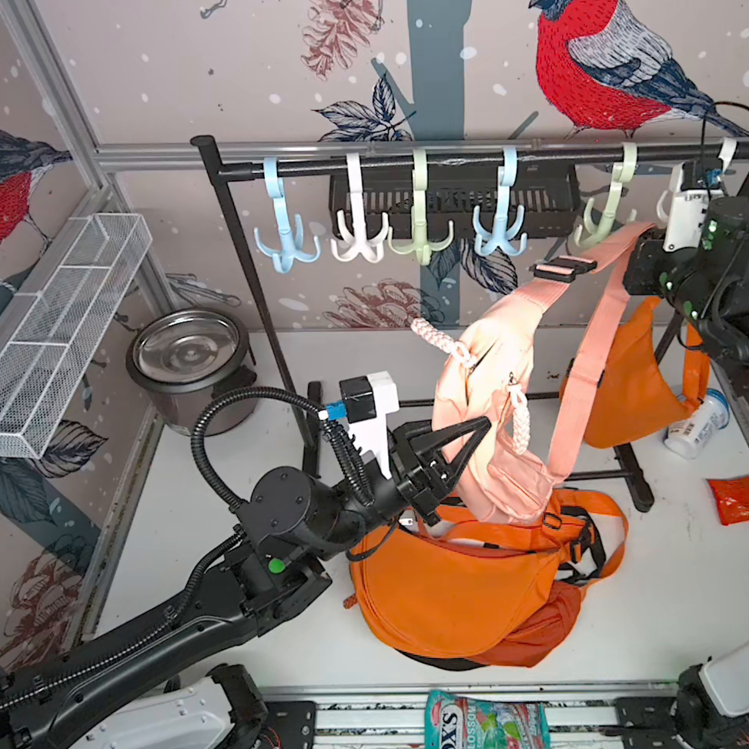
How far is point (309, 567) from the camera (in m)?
0.511
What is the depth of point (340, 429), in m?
0.498
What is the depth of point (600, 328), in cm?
71.4
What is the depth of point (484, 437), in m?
0.541
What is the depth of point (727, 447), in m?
1.030
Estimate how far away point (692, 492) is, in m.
0.982
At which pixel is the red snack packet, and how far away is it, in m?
(738, 499), 0.945 m
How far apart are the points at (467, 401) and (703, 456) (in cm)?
70.4
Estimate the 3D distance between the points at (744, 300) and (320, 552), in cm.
44.8
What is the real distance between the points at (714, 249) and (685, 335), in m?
0.372
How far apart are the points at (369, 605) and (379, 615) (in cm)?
2.0
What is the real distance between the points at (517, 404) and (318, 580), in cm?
24.2
